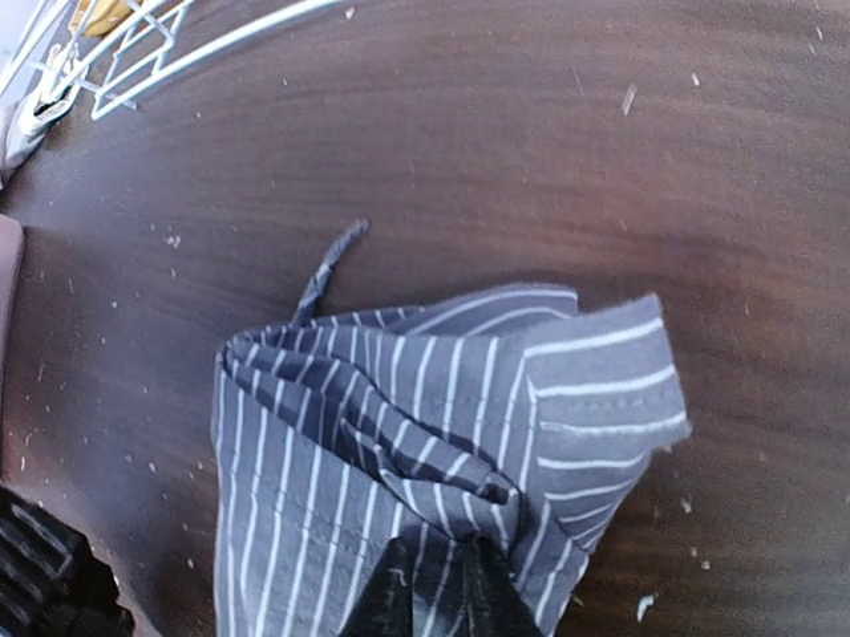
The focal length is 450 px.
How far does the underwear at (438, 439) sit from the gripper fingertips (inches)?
1.1

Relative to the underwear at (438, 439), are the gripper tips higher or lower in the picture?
lower

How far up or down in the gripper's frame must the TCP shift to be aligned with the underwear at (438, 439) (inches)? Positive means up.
0.8

